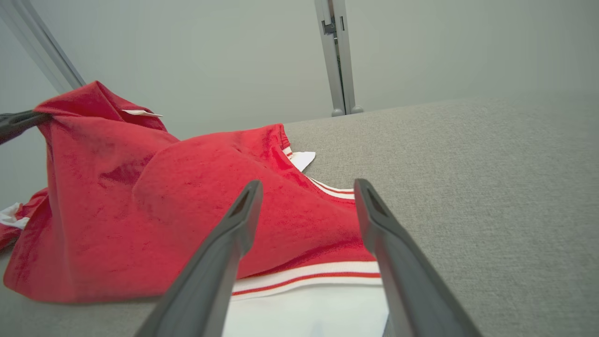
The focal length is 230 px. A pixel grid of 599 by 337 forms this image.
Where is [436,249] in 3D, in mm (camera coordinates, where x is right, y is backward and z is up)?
(110, -184, -66)

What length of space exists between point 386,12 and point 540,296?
0.679 meters

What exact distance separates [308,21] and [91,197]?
0.658 meters

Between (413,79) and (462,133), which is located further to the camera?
(413,79)

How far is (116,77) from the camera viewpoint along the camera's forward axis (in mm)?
855

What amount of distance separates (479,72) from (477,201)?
635mm

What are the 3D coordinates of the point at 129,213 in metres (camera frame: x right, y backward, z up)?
(-0.167, -0.224, -0.045)

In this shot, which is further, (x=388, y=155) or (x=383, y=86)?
(x=383, y=86)

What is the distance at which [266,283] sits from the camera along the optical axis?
19.1 centimetres

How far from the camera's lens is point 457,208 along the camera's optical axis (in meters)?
0.207

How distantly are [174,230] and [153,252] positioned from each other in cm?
3.1

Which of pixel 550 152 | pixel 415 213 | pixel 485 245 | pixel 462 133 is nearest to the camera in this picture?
pixel 485 245

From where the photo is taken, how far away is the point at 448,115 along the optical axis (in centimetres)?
34.5

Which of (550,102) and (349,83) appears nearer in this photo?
(550,102)

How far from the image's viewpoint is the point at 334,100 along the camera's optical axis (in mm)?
775

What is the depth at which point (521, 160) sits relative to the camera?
0.234 meters

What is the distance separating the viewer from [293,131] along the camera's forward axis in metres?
0.418

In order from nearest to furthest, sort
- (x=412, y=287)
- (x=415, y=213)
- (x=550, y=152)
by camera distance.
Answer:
(x=412, y=287) → (x=415, y=213) → (x=550, y=152)

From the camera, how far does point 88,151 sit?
0.737 ft

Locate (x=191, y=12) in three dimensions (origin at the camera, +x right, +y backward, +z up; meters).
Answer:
(-0.326, -0.685, 0.468)

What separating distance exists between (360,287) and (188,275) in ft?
0.486

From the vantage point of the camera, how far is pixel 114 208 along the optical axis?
0.734ft

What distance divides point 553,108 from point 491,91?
44.7 centimetres
